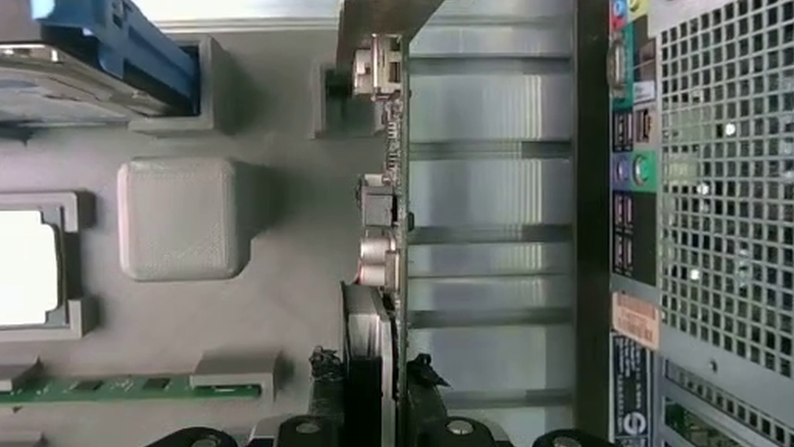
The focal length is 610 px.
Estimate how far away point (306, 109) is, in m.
0.279
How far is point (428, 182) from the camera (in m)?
0.289
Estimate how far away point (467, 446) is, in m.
0.100
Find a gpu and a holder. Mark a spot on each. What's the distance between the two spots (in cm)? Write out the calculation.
Gpu: at (380, 235), depth ≈ 15.4 cm
Holder: at (177, 218), depth ≈ 13.9 cm
Gap in the image plane ≈ 4.7 cm
Depth gap = 15.4 - 13.9 = 1.5 cm
Total distance = √(gap in the image plane² + depth gap²) = √(4.7² + 1.5²) = 4.9 cm
